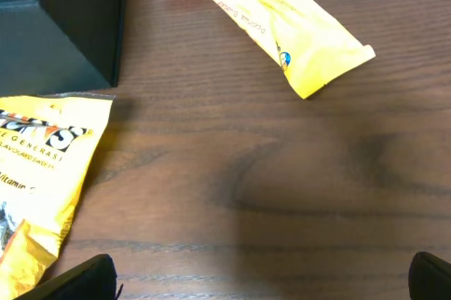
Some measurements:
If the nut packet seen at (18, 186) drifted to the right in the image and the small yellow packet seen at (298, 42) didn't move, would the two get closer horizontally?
Yes

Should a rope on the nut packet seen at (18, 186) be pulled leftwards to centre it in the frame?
No

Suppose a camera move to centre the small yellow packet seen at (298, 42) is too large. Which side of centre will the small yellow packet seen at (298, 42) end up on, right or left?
Left

